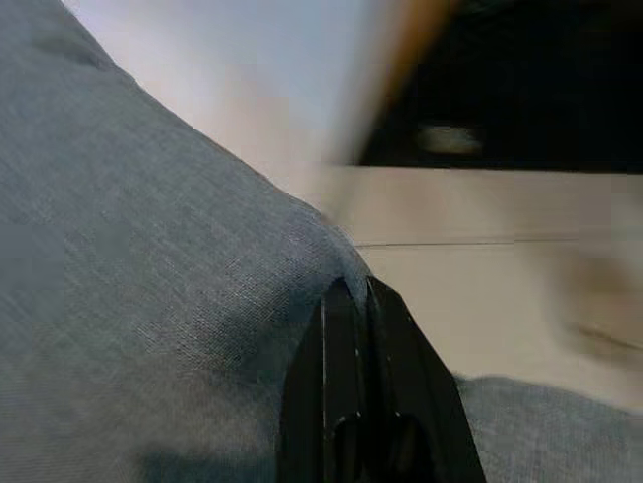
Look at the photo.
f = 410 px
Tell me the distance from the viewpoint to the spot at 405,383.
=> approx. 7.3 centimeters
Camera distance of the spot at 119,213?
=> approx. 11.6 centimeters
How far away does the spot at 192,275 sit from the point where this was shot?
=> approx. 10.7 centimeters
